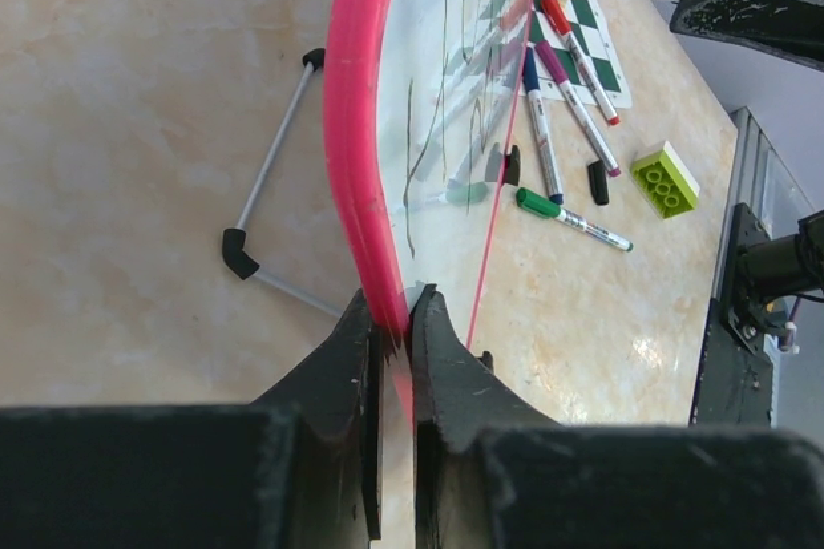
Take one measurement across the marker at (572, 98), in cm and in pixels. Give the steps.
Physical size ≈ 14.0 cm
Edges: (539, 43), (619, 175)
Apparent size = √((619 − 539)² + (175 − 43)²) = 154 px
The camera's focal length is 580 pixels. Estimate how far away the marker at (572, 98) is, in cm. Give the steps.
Depth = focal length × physical size / apparent size = 580 × 14.0 / 154 = 52.7 cm
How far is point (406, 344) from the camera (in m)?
0.125
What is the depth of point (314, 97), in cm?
34.4
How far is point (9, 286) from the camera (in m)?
0.223
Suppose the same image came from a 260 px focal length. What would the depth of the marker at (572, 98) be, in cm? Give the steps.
Depth = focal length × physical size / apparent size = 260 × 14.0 / 154 = 23.6 cm
